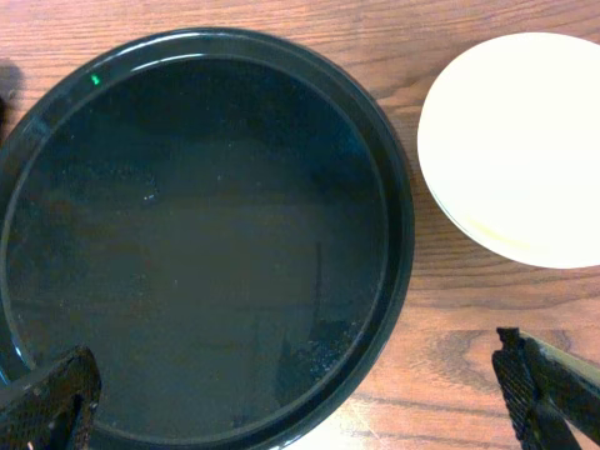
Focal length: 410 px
The top plate seen at 551,143 is how far from the camera, in centimeters?
around 32.3 centimetres

Please estimate how far the top plate seen at 551,143 lies from the spot at 514,394. (in centimeters)
around 29.5 centimetres

distance camera the tray seen at 190,214
(in centimeters)
around 33.1 centimetres

From this vantage point, how far off is the spot at 31,241, in centimeters?
around 33.5 centimetres

Given 20 centimetres, is the spot at 183,285 nearer the camera than that?
no

Compute the depth of the spot at 571,166 in camera coordinates. (in centimeters)
around 31.7 centimetres

